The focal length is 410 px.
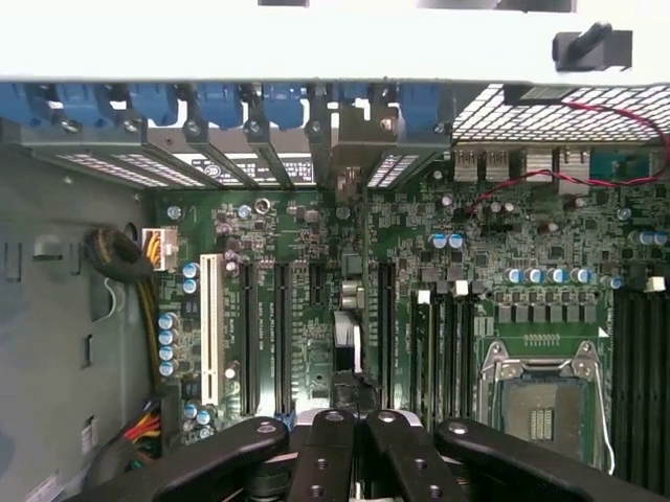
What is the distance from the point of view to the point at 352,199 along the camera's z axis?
239 millimetres

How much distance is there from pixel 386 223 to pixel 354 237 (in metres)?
0.021

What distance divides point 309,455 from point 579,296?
0.223 meters

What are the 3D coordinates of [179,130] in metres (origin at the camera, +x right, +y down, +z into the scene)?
(-0.053, -0.043, 0.140)

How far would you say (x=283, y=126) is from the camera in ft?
0.429

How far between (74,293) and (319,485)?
6.05 inches

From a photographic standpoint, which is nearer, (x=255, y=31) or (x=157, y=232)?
(x=255, y=31)

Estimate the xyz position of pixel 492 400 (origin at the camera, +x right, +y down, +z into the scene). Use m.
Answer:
(0.096, 0.087, 0.248)

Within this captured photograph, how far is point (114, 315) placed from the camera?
21.1cm

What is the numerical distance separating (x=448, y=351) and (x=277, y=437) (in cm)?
17.2

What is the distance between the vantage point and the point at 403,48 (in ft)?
0.313

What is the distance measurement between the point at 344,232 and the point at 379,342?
69 millimetres

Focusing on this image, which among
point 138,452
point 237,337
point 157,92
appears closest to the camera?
point 157,92

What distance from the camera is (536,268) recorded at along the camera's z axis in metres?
0.246

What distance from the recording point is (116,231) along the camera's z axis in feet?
0.663

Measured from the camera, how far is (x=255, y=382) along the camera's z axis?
245mm

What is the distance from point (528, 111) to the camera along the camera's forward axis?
16.0 cm

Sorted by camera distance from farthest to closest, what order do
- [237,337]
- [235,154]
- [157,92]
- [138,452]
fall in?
1. [237,337]
2. [138,452]
3. [235,154]
4. [157,92]

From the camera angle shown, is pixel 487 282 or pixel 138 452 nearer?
pixel 138 452

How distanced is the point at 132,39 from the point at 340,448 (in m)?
0.105

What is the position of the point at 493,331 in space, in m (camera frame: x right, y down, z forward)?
(0.096, 0.046, 0.248)

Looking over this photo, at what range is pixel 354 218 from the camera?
0.247 m

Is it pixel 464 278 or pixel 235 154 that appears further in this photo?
pixel 464 278
